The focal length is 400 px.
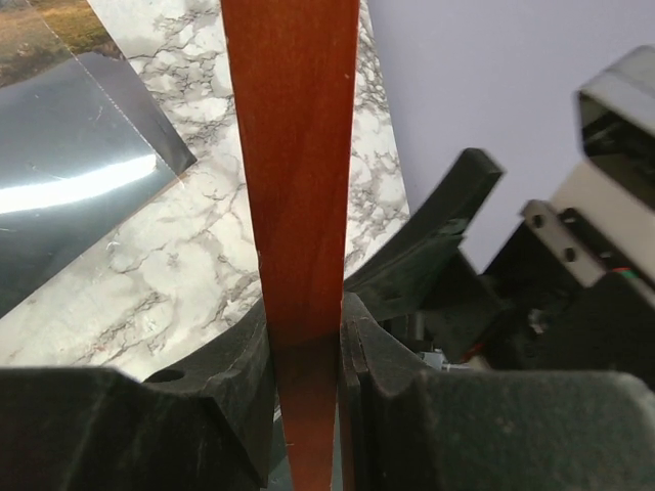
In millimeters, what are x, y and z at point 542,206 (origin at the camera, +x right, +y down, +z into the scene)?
(91, -19, 171)

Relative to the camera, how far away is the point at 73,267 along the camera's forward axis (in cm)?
33.8

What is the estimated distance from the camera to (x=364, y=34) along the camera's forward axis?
74.1cm

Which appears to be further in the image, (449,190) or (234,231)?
(234,231)

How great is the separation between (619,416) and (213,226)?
0.450 metres

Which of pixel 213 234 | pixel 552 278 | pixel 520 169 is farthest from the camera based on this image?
pixel 520 169

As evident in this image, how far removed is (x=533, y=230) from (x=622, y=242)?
0.121 feet

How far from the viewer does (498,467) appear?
29 mm

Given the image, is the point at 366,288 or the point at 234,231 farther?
the point at 234,231

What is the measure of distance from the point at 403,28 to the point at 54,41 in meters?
0.611

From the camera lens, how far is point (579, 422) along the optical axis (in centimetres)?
3.1

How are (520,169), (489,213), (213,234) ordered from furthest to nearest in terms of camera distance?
(489,213) → (520,169) → (213,234)

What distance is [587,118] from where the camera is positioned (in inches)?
5.69

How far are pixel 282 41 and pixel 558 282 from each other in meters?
0.160

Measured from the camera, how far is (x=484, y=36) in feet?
2.249

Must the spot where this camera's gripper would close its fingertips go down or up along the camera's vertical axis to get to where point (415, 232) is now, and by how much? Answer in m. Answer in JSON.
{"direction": "up", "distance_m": 0.027}

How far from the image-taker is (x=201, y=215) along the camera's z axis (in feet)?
1.446

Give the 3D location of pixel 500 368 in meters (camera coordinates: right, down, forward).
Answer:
(0.084, 0.058, 0.195)

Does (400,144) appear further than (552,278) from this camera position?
Yes

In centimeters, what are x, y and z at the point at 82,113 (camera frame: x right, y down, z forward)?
(-21.6, -12.0, 34.6)

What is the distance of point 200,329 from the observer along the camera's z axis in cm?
43.2

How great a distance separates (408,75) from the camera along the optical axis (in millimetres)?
775

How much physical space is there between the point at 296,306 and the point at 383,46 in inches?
31.75

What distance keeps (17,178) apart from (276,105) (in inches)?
13.22

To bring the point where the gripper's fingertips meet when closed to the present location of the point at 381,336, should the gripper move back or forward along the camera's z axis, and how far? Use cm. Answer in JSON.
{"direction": "back", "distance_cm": 5.1}

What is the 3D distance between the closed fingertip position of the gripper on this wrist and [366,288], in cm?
5.1

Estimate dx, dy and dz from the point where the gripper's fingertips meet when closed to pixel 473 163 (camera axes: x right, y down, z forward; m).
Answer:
(0.070, -0.058, 0.030)
